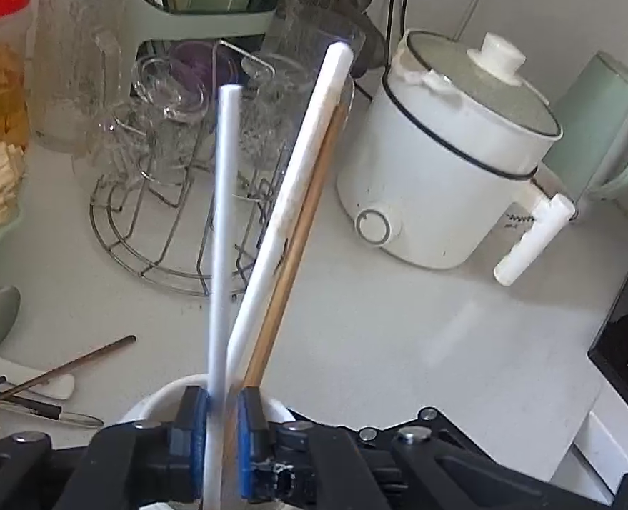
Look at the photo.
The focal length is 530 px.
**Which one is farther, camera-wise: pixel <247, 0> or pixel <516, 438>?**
Pixel <247, 0> is the more distant one.

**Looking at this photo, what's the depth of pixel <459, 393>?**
Looks like 43.3 centimeters.

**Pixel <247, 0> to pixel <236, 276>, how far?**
30.4 centimeters

